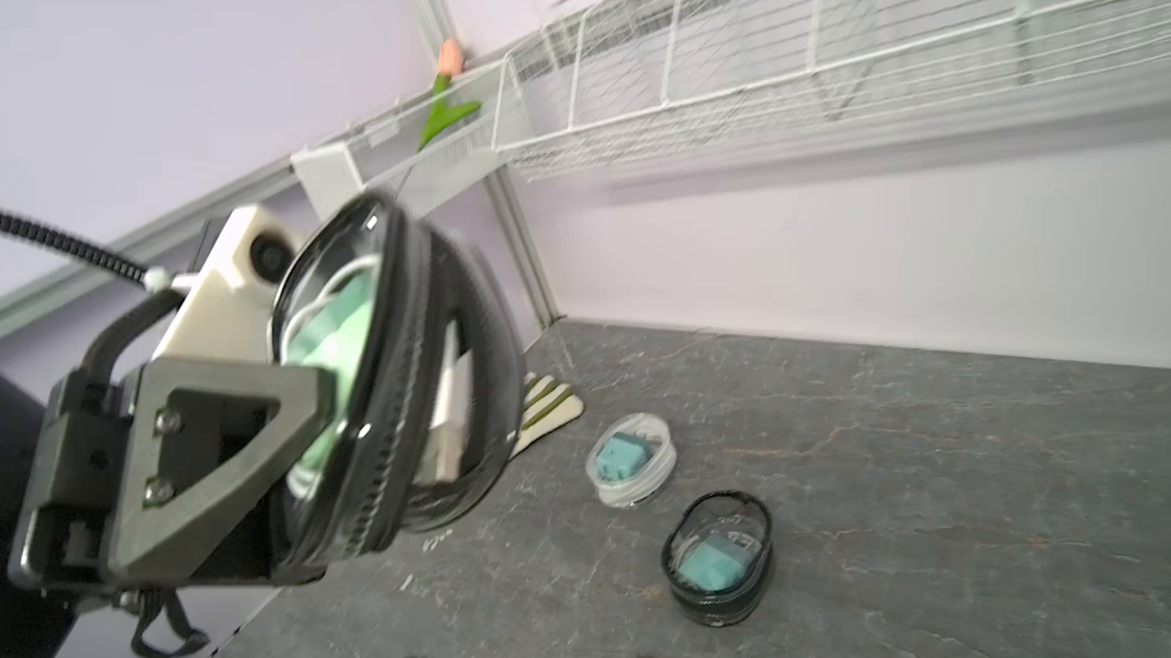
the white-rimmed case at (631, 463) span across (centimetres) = 9.4
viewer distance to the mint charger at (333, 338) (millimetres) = 150
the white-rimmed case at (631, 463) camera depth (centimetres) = 54.4
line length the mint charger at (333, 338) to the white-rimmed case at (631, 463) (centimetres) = 43.5
